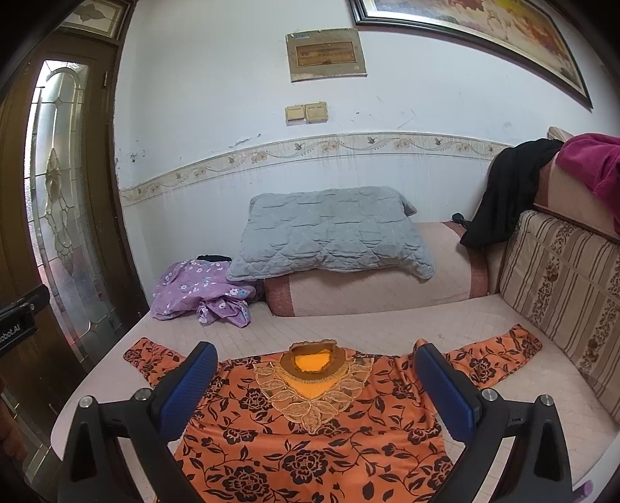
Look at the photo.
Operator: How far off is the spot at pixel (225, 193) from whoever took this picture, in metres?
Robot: ~0.970m.
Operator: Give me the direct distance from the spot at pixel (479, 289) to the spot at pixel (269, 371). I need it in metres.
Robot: ~0.743m.
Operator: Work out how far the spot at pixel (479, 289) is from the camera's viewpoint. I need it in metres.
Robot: ~0.707m.
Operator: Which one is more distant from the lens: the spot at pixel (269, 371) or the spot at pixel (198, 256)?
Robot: The spot at pixel (198, 256).
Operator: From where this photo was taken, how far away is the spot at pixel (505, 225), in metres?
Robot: ~0.577m.
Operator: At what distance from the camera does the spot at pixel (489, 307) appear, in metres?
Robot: ~0.635m.
